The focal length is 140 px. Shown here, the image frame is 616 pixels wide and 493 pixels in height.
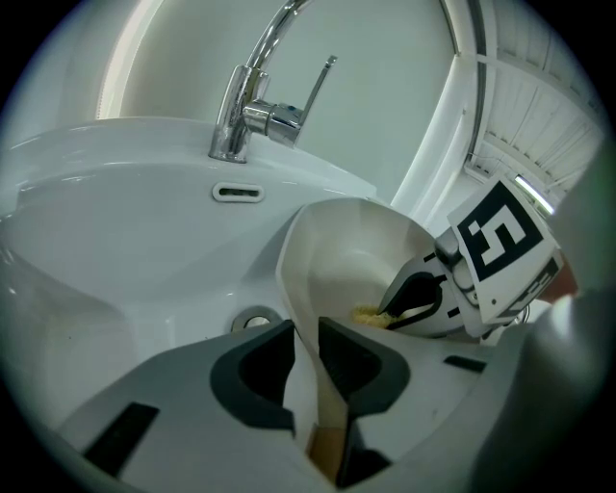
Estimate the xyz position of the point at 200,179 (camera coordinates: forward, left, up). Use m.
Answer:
(0.101, 0.092, 0.058)

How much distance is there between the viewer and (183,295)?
0.12 meters

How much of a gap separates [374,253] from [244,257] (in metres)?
0.23

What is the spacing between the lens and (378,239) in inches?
10.76

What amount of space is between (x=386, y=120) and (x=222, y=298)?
0.87m

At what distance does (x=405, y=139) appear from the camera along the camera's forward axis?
675 millimetres

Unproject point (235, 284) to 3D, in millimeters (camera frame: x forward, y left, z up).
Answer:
(166, 90, -46)

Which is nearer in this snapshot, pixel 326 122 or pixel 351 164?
pixel 326 122

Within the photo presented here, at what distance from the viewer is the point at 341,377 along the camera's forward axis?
7.4 cm

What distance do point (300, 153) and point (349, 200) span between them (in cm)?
12.6

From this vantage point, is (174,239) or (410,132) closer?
(174,239)

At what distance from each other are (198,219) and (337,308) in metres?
0.20

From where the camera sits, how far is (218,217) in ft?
0.41

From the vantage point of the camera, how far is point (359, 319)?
17.5cm

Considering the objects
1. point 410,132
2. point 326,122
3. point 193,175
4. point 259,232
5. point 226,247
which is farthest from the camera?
point 410,132

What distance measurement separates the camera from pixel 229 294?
0.16m

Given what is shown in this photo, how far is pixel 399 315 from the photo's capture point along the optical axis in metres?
0.17

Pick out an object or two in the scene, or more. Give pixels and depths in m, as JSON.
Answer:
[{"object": "pan", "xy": [346, 241], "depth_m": 0.257}]
